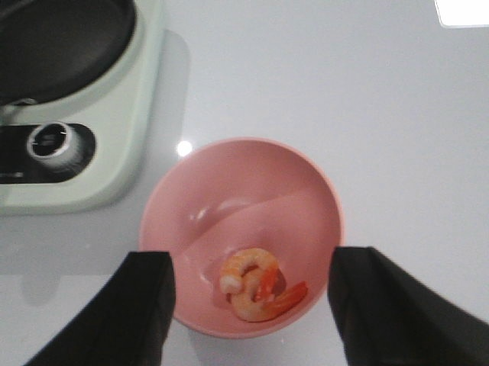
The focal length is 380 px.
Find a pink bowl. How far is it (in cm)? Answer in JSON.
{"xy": [240, 194], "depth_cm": 29.1}
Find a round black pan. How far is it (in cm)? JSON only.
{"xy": [59, 43], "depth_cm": 33.6}
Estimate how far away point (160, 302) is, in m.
0.089
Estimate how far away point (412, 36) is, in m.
0.371
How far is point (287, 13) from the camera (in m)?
0.402
